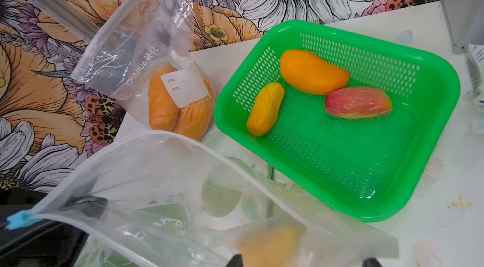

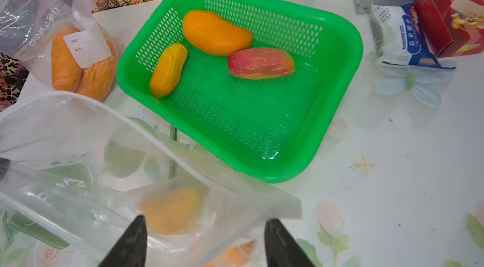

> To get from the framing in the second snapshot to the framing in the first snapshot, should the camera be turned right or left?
left
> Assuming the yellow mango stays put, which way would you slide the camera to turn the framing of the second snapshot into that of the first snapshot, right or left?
left
